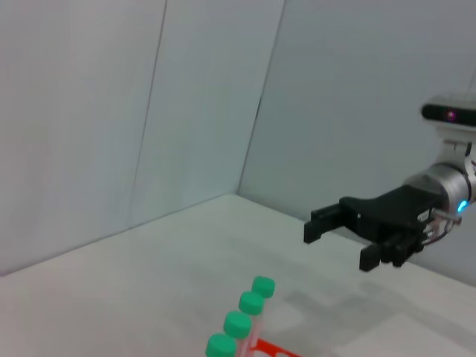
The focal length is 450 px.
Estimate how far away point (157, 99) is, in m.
0.69
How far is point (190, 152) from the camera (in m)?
0.82
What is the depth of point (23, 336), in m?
0.45
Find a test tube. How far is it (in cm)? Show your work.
Position in the image: (222, 345)
Edge pixels: (207, 345), (236, 345)
Apparent size = 236 − 207 = 29 px
Physical size ≈ 2.2 cm
Distance = focal length × physical size / apparent size = 450 × 2.2 / 29 = 34.1 cm
